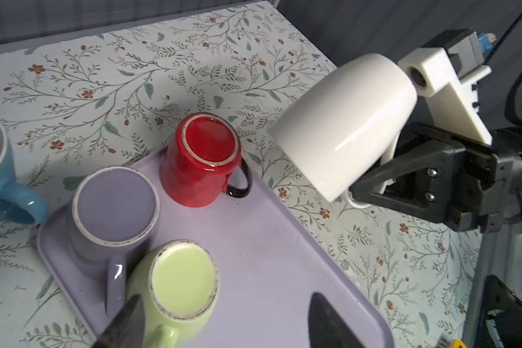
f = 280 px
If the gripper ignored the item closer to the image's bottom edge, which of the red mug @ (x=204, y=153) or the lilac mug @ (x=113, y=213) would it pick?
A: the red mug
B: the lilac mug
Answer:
A
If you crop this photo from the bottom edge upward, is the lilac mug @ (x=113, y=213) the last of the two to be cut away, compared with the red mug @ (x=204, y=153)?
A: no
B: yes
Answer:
A
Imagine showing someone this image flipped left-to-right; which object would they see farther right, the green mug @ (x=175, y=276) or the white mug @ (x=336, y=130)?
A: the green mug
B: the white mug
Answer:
A
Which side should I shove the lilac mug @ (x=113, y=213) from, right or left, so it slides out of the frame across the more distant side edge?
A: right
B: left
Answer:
B
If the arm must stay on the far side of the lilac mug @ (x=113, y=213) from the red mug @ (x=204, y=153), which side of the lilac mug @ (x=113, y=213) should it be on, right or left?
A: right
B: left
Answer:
B
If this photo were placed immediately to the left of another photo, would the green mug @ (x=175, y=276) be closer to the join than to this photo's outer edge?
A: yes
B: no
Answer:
B
